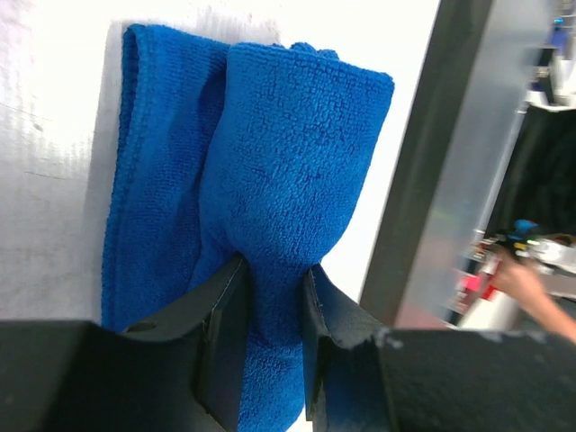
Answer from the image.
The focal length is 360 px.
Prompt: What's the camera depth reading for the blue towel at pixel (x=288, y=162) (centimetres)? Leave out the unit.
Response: 11.2

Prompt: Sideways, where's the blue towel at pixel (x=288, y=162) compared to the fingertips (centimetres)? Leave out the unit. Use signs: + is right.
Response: 0.6

